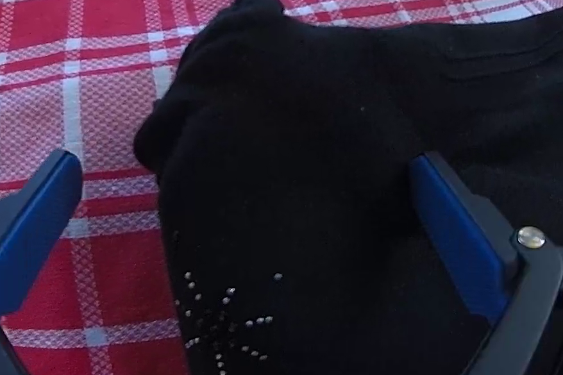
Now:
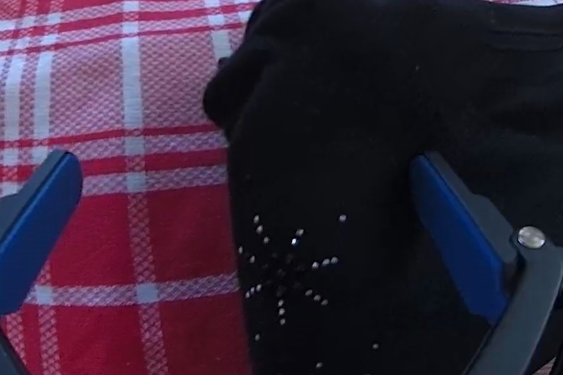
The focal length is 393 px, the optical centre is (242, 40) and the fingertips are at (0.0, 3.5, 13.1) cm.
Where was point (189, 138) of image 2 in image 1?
[131, 182]
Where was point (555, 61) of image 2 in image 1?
[526, 82]
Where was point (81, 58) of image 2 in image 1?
[24, 100]
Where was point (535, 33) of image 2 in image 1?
[502, 54]
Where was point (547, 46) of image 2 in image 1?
[517, 66]
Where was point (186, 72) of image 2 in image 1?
[126, 113]
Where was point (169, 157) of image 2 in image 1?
[111, 202]
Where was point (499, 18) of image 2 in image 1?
[458, 44]
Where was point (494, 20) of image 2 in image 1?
[453, 46]
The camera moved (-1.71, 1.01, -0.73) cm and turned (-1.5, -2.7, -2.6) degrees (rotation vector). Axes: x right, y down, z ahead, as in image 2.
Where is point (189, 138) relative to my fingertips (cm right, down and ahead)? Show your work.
In image 1: (131, 182)
Lens distortion: too large to triangulate
Depth ≈ 14.5 cm
Right of the camera = (x − centre x) × depth ÷ focal length = (189 − 242) × 14.5 ÷ 393 = -2.0 cm
Down from the camera = (y − centre y) × depth ÷ focal length = (138 − 40) × 14.5 ÷ 393 = 3.6 cm
Offset = (right, down, depth) − fingertips = (-2.0, 3.6, 14.5) − (0.0, 3.5, 13.1) = (-2.0, 0.1, 1.4) cm
If I closed now, would that point be between the fingertips? maybe
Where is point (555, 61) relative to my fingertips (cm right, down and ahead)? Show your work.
In image 1: (526, 82)
Lens distortion: too large to triangulate
Depth ≈ 13.8 cm
Right of the camera ≈ 14.4 cm
Down from the camera ≈ 1.0 cm
Offset = (right, down, depth) − fingertips = (14.4, 1.0, 13.8) − (0.0, 3.5, 13.1) = (14.4, -2.5, 0.7) cm
If I closed now, would that point be between the fingertips? no
